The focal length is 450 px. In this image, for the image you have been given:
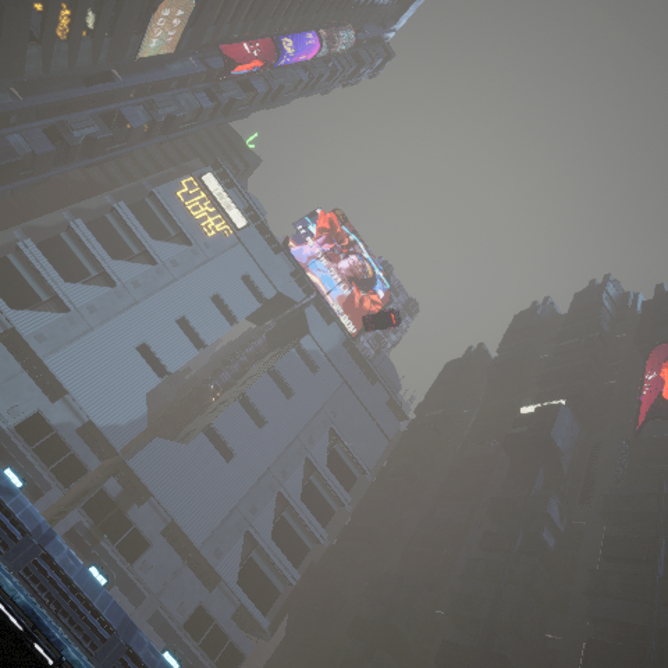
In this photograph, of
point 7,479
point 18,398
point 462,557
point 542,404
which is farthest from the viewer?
point 542,404

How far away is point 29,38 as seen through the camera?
39550 mm

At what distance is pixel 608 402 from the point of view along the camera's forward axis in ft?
198

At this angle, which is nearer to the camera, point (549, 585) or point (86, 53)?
point (549, 585)

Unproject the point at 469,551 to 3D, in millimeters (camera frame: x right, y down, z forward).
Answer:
(15362, 24916, 53226)

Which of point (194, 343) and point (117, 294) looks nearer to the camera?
point (117, 294)

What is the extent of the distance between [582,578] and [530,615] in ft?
21.8

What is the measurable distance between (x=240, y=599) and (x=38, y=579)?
34414 millimetres

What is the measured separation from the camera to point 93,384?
45.9m

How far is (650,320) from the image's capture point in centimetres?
6305

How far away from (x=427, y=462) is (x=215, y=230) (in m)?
48.7

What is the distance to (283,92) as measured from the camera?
74751 mm

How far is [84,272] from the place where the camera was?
49.1m

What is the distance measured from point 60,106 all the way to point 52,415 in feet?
108

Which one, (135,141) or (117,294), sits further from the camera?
(135,141)

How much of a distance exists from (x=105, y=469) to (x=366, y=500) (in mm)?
36946

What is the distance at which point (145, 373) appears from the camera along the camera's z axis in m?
49.6

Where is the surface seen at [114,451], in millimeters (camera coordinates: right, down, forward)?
(-22992, 12191, 45555)

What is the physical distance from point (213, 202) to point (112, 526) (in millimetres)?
42850

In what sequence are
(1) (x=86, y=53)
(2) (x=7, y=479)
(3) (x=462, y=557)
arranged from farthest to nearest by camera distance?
(3) (x=462, y=557)
(1) (x=86, y=53)
(2) (x=7, y=479)

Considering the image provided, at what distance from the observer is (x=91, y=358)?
1830 inches

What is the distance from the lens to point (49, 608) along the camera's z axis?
19614mm

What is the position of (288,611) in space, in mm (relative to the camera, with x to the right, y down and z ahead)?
(-5716, 33604, 55097)
